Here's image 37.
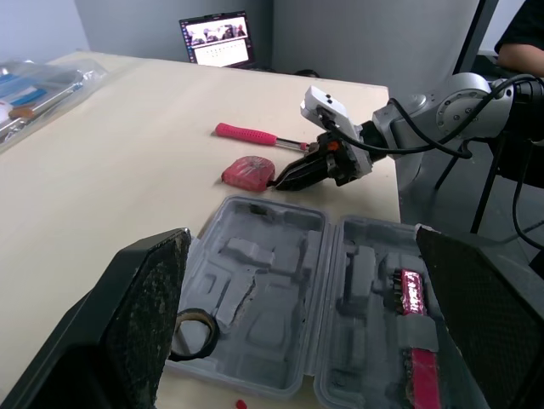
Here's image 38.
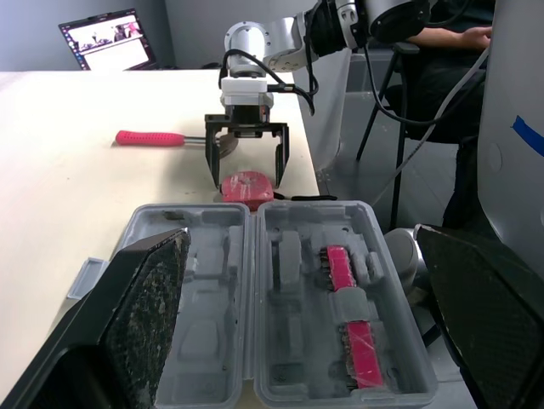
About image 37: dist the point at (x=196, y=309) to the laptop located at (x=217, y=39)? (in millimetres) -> 1031mm
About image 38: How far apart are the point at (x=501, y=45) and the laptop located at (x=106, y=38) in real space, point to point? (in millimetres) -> 1084mm
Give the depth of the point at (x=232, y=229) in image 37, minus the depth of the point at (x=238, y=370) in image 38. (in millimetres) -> 130mm
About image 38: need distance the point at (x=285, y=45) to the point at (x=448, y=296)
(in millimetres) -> 361mm
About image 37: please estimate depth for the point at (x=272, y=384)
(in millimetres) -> 227mm
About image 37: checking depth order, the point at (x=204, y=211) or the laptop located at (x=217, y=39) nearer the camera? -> the point at (x=204, y=211)
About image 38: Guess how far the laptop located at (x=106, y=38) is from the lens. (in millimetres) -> 989mm
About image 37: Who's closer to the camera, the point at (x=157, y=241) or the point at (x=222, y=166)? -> the point at (x=157, y=241)
